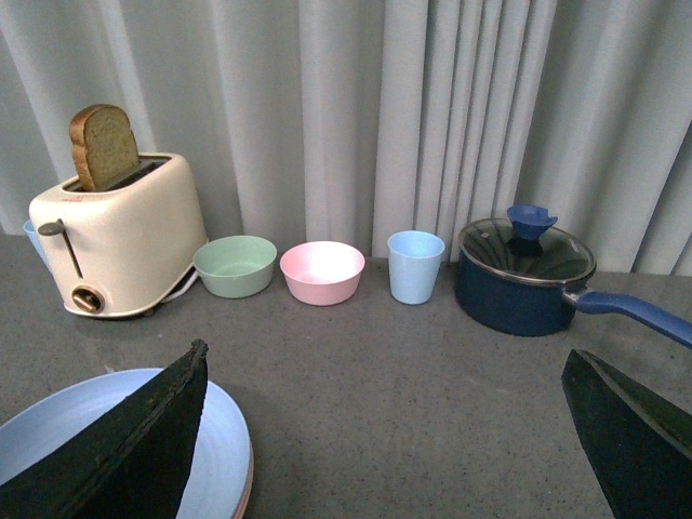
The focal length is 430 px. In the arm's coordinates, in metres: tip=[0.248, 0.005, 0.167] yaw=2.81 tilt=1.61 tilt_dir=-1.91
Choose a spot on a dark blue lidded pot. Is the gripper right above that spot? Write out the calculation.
Dark blue lidded pot: at (524, 276)
Spot straight below the gripper: below the image
Gap right in the image ≈ 0.192 m
Gap up in the image ≈ 0.353 m
Image right, in the arm's axes = (cos(yaw), sin(yaw)) = (cos(2.81), sin(2.81)) = (-0.946, 0.326)
Image up, in the arm's axes = (-sin(yaw), cos(yaw)) = (-0.326, -0.946)
Move = gap right × image right + gap up × image up = 0.192 × (-0.946, 0.326) + 0.353 × (-0.326, -0.946) = (-0.297, -0.271) m
New position = tip + move = (0.248, 0.005) + (-0.297, -0.271) = (-0.049, -0.266) m
Length of the move = √((-0.297)² + (-0.271)²) = 0.402 m
Lined up (within 0.02 m)? 0.402 ≥ 0.02, so no
